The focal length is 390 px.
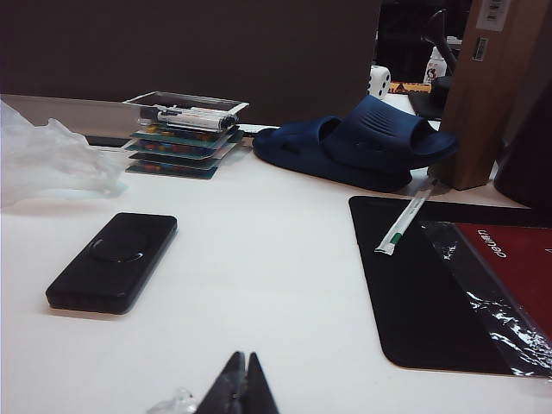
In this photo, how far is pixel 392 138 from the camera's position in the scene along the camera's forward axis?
53.8 centimetres

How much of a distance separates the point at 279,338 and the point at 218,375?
0.189ft

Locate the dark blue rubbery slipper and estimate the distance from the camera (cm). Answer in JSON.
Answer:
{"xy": [358, 141], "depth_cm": 55.7}

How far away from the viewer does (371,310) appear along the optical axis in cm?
34.6

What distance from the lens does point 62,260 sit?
388 mm

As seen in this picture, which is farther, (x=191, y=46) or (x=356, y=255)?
(x=191, y=46)

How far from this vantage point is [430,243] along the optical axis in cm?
44.5

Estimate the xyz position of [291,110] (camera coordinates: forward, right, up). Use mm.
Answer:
(751, 19, 182)

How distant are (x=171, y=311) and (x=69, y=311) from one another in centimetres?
8.3

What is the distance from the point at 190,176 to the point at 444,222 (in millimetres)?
358

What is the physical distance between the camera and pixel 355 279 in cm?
38.6

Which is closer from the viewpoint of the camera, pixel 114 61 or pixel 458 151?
pixel 458 151

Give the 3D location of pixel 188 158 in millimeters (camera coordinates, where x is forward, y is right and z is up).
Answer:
(584, -138, 71)

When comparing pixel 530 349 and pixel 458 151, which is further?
pixel 458 151

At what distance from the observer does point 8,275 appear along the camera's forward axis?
1.192 feet

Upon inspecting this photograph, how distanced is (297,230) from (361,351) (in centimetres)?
18.2

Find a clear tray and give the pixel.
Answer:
[182, 136]

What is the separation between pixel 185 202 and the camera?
0.511 m

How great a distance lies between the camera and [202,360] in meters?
0.290
